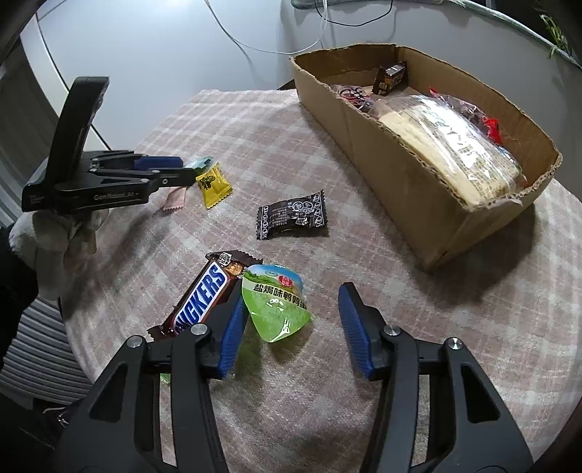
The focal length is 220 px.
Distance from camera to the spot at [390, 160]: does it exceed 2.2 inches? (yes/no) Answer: Yes
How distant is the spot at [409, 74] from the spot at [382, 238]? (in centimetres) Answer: About 25.5 centimetres
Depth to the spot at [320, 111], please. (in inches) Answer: About 7.4 inches
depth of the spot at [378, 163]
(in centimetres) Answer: About 12.3 centimetres
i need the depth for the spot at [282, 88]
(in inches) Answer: About 25.5 inches
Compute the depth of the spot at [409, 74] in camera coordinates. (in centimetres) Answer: About 22.1 centimetres
